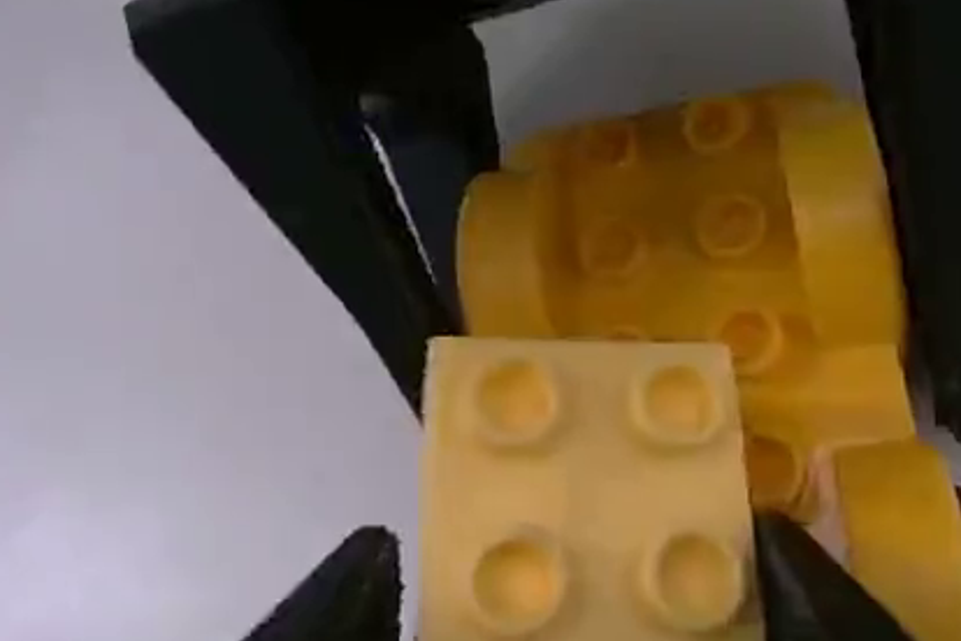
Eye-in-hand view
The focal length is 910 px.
Q: Shift needed to aim at the yellow block at pixel (586, 472), excluding any forward motion (inches)?
A: 0.0 inches right, 0.6 inches up
Q: Report the depth value at the yellow block at pixel (586, 472). Use inches.
A: around 3.4 inches
